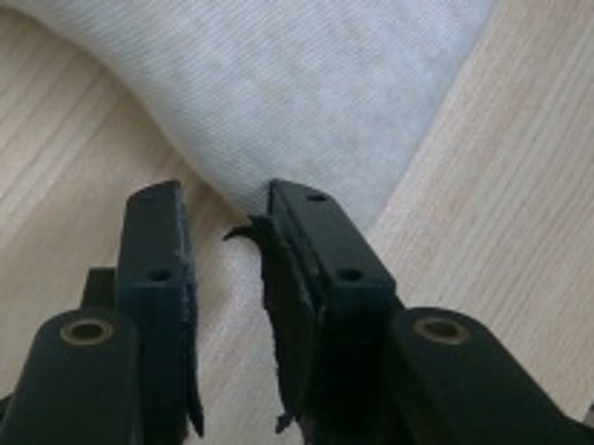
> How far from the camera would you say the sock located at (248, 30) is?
0.106 m
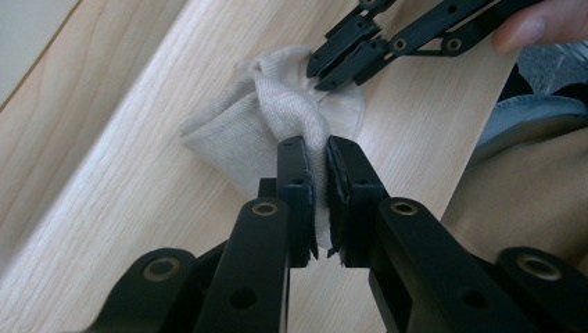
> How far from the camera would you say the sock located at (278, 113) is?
0.108 m
